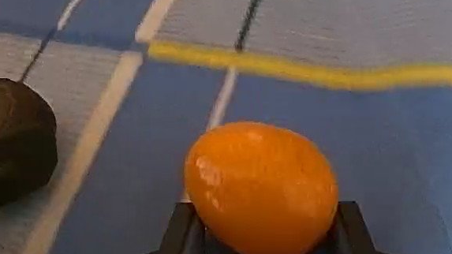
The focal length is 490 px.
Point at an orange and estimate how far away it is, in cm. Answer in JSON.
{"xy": [262, 191], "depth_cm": 10.4}
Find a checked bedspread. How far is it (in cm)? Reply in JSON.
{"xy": [434, 25], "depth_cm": 16.0}
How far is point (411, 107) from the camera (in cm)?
14.4
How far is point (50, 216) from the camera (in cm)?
13.1
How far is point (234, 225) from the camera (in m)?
0.105
